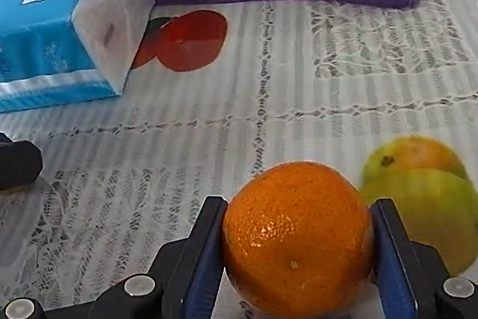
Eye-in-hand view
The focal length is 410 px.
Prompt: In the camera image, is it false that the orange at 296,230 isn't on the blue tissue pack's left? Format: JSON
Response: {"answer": "no"}

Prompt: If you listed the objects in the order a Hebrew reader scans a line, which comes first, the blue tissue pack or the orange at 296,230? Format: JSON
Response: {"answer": "the orange"}

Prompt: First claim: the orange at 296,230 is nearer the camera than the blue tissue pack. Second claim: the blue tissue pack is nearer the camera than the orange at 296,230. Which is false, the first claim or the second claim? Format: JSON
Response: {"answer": "the second claim"}

